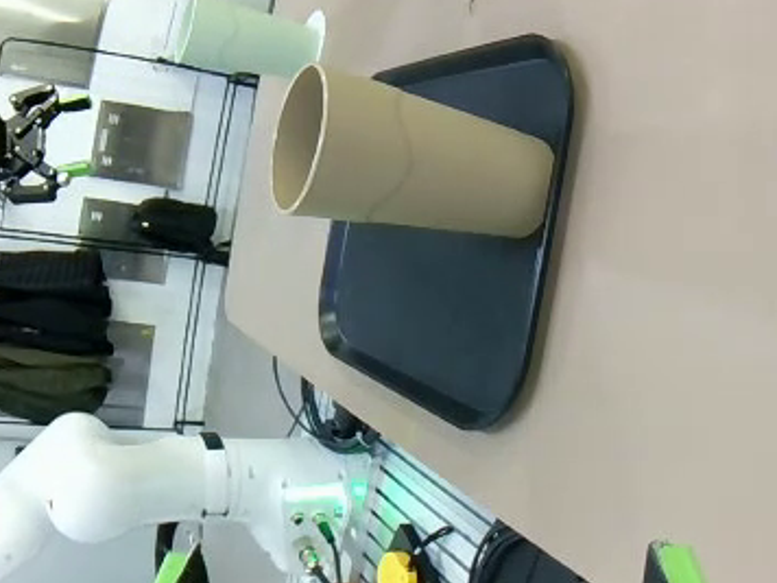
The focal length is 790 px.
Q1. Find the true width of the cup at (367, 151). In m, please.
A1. 0.072 meters

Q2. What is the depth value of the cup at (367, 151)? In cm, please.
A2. 40.2 centimeters

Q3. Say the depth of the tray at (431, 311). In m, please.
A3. 0.597 meters

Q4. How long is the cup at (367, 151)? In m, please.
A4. 0.167 meters

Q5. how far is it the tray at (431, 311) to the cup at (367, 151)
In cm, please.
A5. 21.2 centimeters

